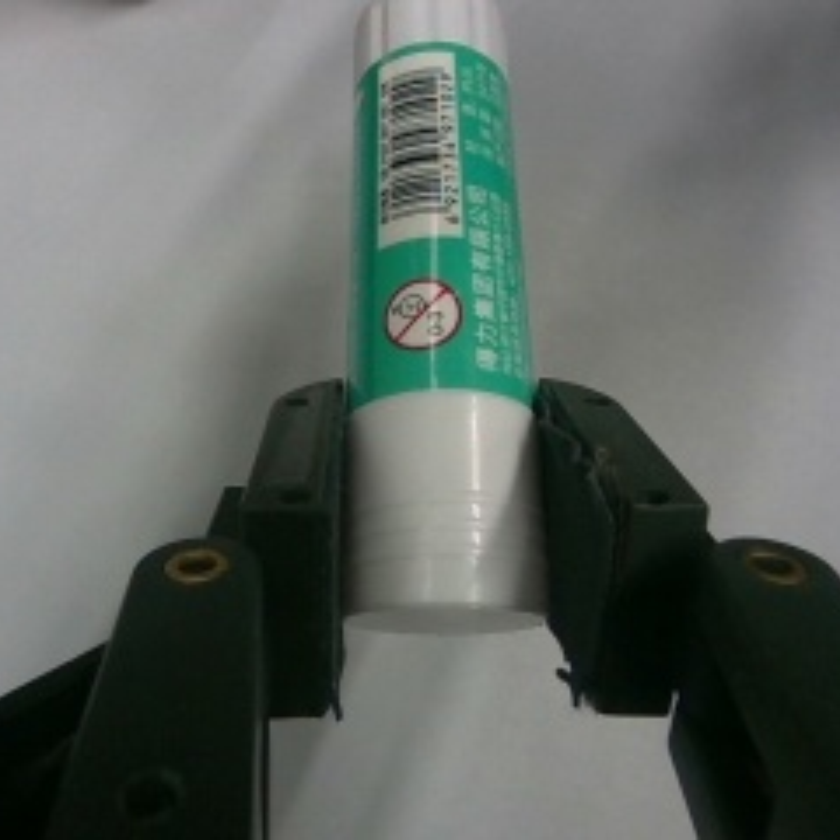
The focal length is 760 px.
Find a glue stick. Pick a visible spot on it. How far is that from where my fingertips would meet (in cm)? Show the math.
Where the fingertips would meet: at (436, 464), depth ~ 11.2 cm
Glue stick: at (442, 446), depth ~ 7.8 cm
Forward = object depth - fingertip depth = 7.8 - 11.2 = -3.4 cm
Right of the fingertips ~ -0.3 cm
Down from the fingertips ~ -0.4 cm
Straight-line distance = sqrt(forward**2 + right**2 + down**2) = sqrt((-3.4)**2 + (-0.3)**2 + (-0.4)**2) = 3.4 cm
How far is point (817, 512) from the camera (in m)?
0.171
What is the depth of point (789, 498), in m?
0.172
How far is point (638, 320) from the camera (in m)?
0.188
